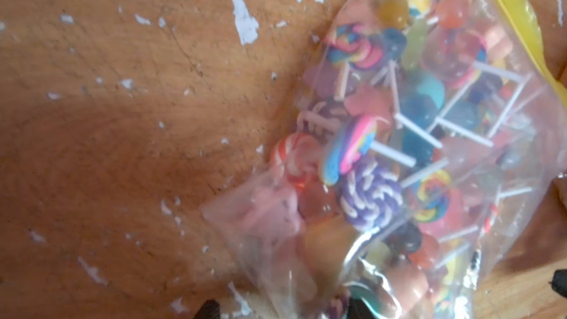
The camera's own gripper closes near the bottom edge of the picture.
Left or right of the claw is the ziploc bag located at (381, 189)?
Right
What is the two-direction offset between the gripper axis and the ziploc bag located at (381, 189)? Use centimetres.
Right by 3.7 centimetres, then up by 3.3 centimetres
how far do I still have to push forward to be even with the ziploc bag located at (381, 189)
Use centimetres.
2.2 centimetres
